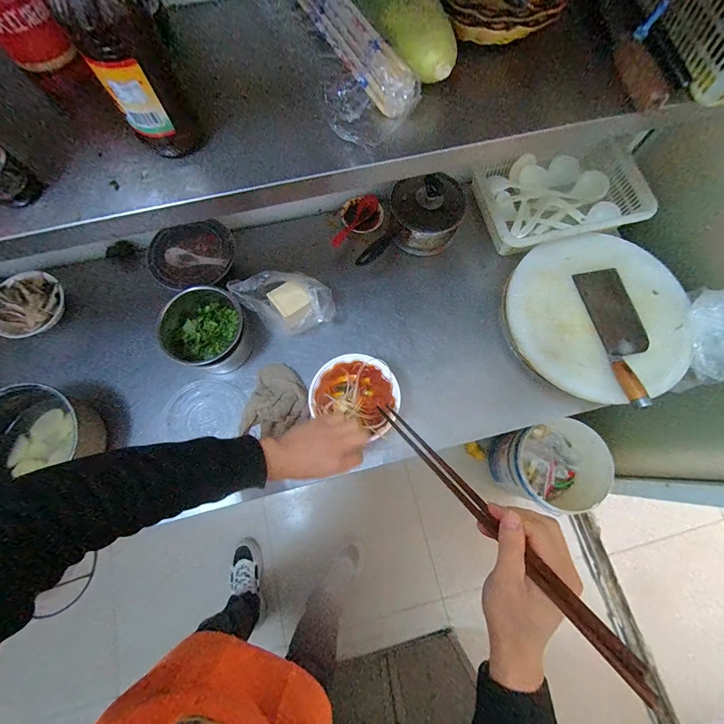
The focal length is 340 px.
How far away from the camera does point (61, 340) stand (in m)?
0.72

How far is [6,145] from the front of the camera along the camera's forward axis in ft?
1.06

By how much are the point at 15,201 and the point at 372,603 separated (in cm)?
145.2

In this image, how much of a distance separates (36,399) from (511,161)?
1097 mm

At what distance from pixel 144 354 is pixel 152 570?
105.8cm

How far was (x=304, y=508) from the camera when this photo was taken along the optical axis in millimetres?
1416

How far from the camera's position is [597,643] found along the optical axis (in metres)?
0.25

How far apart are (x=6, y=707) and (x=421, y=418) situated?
1592 millimetres

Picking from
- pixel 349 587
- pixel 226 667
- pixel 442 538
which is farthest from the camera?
pixel 442 538

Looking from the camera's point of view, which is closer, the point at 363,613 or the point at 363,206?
the point at 363,206

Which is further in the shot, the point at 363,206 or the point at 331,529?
the point at 331,529

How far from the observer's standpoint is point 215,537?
139.8cm

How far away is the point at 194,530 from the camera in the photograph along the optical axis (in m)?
1.38

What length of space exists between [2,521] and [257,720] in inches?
22.35

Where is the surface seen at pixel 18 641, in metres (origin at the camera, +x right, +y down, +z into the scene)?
(-1.113, 0.907, 1.117)

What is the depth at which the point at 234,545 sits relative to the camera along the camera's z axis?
4.542 feet

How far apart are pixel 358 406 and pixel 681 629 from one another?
1719 millimetres

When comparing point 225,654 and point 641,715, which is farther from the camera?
point 641,715

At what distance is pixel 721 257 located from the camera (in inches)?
28.74

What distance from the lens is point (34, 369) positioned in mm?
715

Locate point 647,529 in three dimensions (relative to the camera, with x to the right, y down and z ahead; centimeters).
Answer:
(114.3, 67.0, 137.8)

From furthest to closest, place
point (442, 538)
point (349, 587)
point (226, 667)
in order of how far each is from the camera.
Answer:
1. point (442, 538)
2. point (349, 587)
3. point (226, 667)

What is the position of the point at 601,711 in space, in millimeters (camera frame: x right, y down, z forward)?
(876, 1278, 1259)
